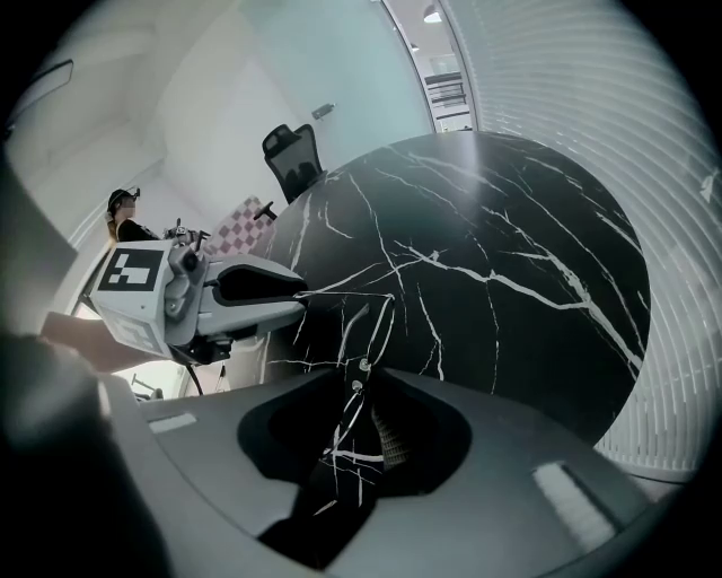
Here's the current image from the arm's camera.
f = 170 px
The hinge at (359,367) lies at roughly 14.9 cm from the camera.
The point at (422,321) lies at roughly 14.8 cm from the camera.
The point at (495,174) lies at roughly 21.4 cm from the camera.
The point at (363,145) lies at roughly 134.9 cm from the camera.
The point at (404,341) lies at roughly 14.5 cm from the camera.
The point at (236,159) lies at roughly 138.8 cm from the camera.
